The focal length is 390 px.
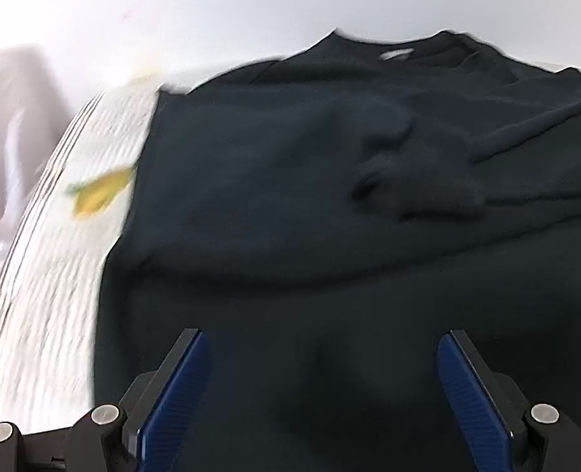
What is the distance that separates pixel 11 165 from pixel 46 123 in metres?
0.090

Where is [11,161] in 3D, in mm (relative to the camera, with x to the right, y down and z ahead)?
(-374, -96, 418)

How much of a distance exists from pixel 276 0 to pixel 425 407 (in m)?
0.455

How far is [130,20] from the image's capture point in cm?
41.1

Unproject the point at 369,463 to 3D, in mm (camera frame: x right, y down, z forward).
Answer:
(35, 106, 156)

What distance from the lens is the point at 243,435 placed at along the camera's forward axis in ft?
0.558

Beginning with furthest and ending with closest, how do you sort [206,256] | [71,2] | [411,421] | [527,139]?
[71,2] > [527,139] > [206,256] > [411,421]

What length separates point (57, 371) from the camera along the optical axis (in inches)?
8.11

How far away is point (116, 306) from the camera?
215mm

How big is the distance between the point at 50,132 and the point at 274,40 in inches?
13.75

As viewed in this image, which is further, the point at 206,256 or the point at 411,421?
the point at 206,256

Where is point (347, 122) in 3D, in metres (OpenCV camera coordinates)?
(0.049, -0.100, 0.331)

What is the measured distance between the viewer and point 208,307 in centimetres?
21.9

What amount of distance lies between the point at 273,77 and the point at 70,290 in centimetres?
28.6

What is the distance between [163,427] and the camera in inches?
3.02

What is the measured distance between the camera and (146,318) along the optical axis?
0.693 ft

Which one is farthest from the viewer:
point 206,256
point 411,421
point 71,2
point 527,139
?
point 71,2

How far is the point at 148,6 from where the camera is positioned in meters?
0.402

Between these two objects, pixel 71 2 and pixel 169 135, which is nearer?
pixel 169 135

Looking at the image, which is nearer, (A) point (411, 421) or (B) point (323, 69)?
(A) point (411, 421)

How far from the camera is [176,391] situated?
0.088m

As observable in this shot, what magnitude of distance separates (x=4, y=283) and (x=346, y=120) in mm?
327

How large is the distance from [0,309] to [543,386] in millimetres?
371
